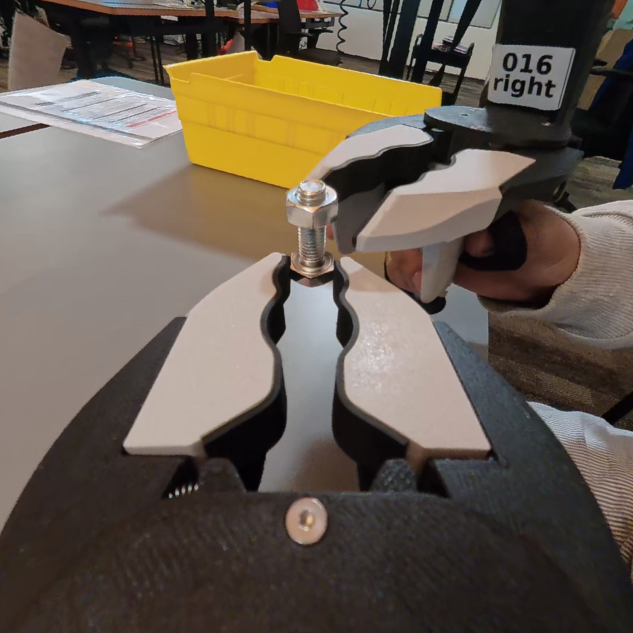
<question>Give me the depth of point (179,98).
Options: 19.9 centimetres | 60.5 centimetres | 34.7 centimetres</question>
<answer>34.7 centimetres</answer>
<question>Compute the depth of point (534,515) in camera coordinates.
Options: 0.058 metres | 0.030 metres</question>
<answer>0.058 metres</answer>
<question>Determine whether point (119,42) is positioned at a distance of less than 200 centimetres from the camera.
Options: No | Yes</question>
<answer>No</answer>
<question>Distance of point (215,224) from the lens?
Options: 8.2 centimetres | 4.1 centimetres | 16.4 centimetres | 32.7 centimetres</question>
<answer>32.7 centimetres</answer>
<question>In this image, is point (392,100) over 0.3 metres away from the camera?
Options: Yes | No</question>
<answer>Yes</answer>
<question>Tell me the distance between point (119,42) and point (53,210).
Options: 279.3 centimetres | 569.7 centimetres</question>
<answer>569.7 centimetres</answer>
